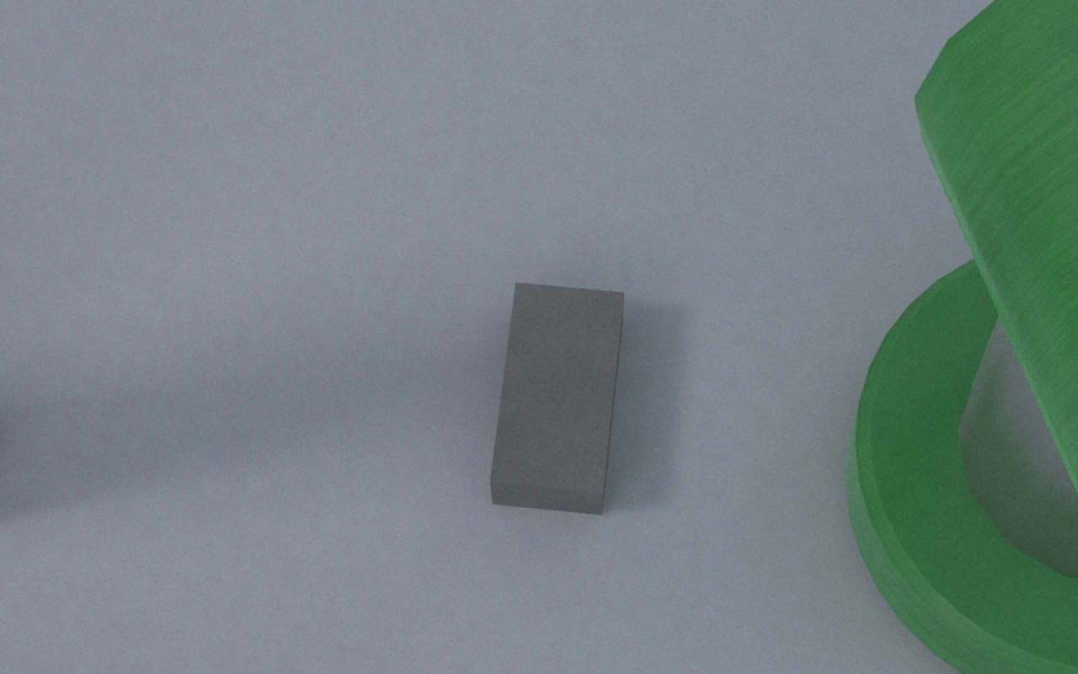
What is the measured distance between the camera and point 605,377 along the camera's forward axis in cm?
67.3

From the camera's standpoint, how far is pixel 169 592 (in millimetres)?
667

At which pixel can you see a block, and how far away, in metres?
(557,398), 0.670 metres

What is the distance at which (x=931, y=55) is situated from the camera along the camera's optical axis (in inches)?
29.16

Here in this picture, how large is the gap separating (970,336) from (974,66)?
6.25 inches

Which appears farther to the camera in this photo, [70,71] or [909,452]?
[70,71]

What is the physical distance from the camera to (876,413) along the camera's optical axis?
25.55 inches

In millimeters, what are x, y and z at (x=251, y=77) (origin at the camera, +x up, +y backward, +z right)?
(87, -742, -96)

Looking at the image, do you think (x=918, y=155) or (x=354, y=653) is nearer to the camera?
(x=354, y=653)

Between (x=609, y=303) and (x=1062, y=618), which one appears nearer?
(x=1062, y=618)

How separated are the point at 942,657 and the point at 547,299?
0.160 m

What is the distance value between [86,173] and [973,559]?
1.022 feet

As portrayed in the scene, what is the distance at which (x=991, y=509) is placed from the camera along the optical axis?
629 millimetres

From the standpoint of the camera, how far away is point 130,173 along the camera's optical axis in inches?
28.65

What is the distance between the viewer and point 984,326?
660 mm

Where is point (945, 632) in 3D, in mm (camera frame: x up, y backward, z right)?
(-84, -630, 115)

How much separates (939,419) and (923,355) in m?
0.021

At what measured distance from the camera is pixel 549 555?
66.9cm
